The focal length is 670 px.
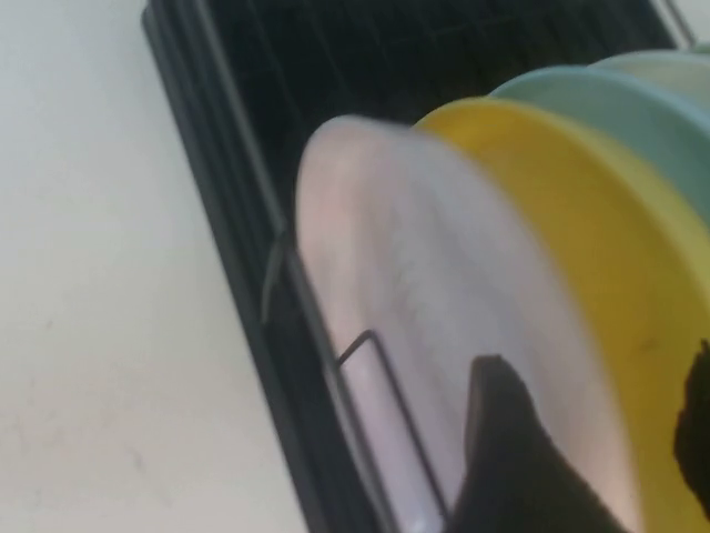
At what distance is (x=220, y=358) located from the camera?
32.6cm

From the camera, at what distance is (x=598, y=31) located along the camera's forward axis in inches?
15.91

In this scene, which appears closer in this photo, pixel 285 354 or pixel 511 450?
pixel 511 450

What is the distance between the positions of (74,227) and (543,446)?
304 millimetres

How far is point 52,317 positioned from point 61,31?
170 mm

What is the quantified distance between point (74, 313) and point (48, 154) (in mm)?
89

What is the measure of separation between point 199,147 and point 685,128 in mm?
237

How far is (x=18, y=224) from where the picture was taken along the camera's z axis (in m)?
0.333

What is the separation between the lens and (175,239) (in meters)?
0.346

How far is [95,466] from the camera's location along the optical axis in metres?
0.298

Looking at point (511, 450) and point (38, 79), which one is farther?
point (38, 79)

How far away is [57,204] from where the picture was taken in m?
0.341

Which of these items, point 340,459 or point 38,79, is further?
point 38,79

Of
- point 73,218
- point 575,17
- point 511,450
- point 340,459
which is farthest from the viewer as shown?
point 575,17

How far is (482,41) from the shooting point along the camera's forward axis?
0.381 metres

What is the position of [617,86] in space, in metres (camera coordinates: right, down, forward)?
(0.075, -0.052, 0.186)

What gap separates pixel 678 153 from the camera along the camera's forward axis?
169 millimetres

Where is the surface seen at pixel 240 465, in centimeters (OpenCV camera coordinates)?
(-4.9, 8.8, 31.0)

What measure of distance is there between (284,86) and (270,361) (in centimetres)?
14.0

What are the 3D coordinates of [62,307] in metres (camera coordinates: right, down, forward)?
(-0.135, 0.016, 0.322)

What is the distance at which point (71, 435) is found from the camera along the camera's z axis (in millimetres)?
301

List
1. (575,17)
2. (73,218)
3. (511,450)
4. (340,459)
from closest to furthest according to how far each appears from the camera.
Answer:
1. (511,450)
2. (340,459)
3. (73,218)
4. (575,17)

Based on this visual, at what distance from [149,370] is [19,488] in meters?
0.072
